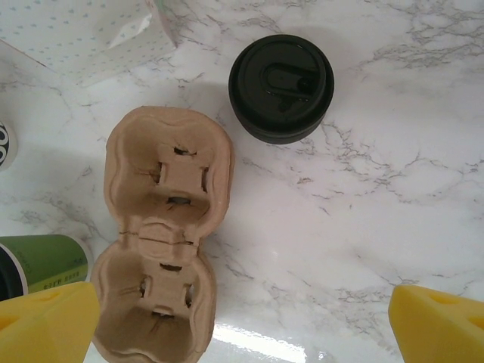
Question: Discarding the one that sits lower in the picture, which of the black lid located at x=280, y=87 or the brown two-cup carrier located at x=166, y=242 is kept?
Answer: The black lid

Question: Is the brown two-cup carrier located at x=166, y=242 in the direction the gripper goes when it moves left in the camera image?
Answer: Yes

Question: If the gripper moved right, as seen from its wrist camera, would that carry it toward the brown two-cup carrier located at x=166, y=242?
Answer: No

